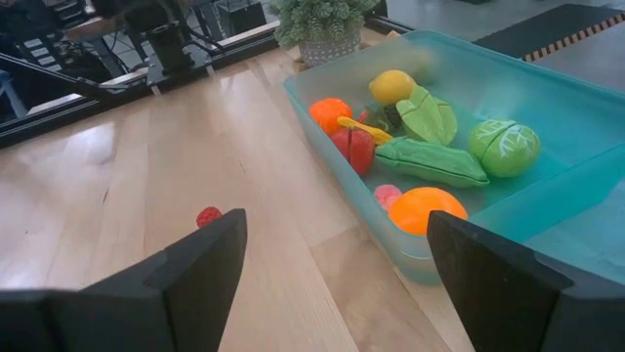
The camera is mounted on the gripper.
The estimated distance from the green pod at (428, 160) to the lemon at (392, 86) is 125 millimetres.
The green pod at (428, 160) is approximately 32 millimetres in width.
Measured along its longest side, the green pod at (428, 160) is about 92 millimetres.
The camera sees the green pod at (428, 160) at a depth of 268 millimetres.
